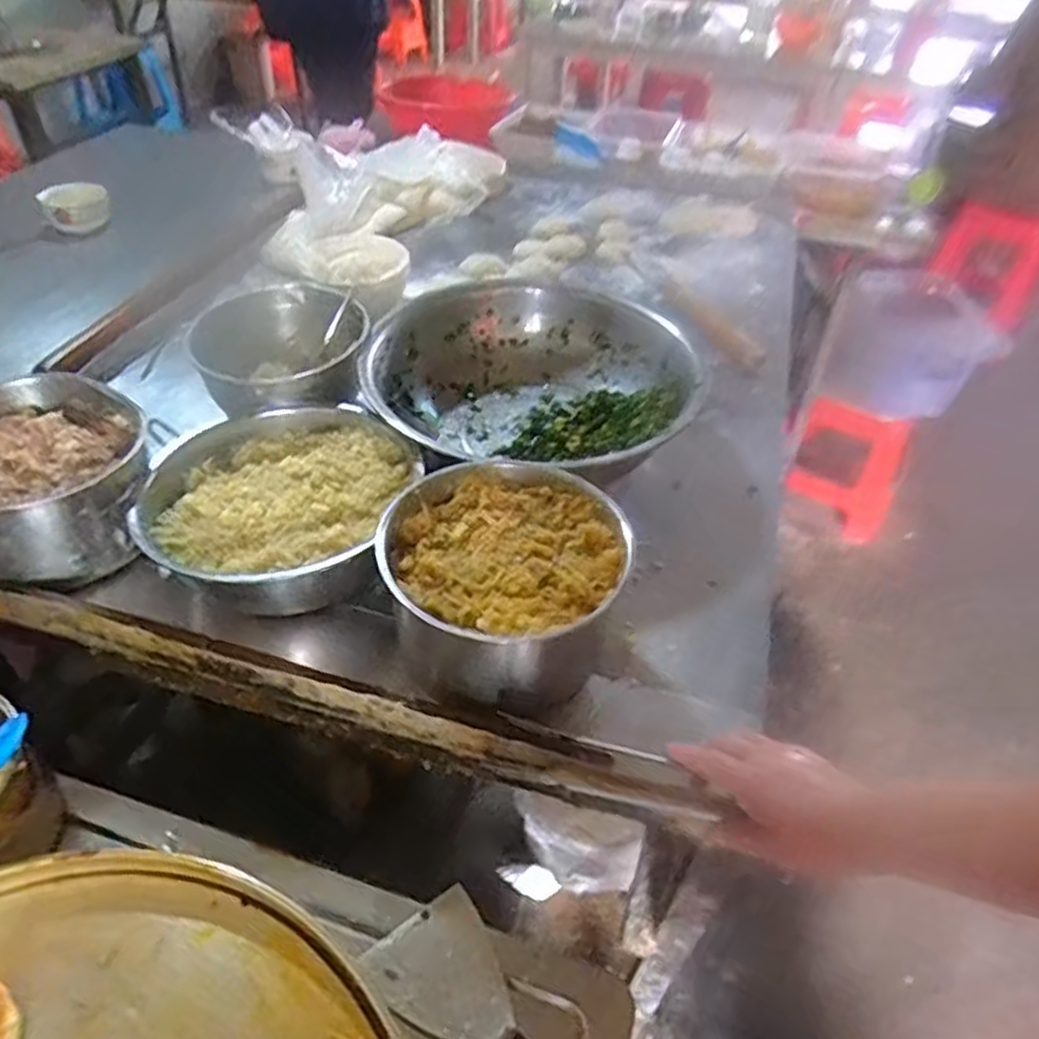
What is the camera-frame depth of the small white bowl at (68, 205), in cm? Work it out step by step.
Edge pixels: (35, 200), (110, 200)
Actual span parallel to the image plane ≈ 12.8 cm
Span in pixels = 110 − 35 = 75 px
Focal length ≈ 750 px
Depth = focal length × actual span / span in pixels = 750 × 12.8 / 75 = 128.0 cm
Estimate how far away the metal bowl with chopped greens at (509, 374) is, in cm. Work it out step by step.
Edge pixels: (361, 356), (699, 409)
Actual span parallel to the image plane ≈ 41.1 cm
Span in pixels = √((699 − 361)² + (409 − 356)²) = 342 px
Depth = focal length × actual span / span in pixels = 750 × 41.1 / 342 = 90.1 cm
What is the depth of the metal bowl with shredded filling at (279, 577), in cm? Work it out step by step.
Edge pixels: (147, 479), (420, 477)
Actual span parallel to the image plane ≈ 27.3 cm
Span in pixels = √((420 − 147)² + (479 − 477)²) = 273 px
Depth = focal length × actual span / span in pixels = 750 × 27.3 / 273 = 75.0 cm
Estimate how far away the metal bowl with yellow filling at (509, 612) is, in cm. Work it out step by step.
Edge pixels: (373, 550), (635, 550)
Actual span parallel to the image plane ≈ 23.3 cm
Span in pixels = 635 − 373 = 262 px
Depth = focal length × actual span / span in pixels = 750 × 23.3 / 262 = 66.7 cm
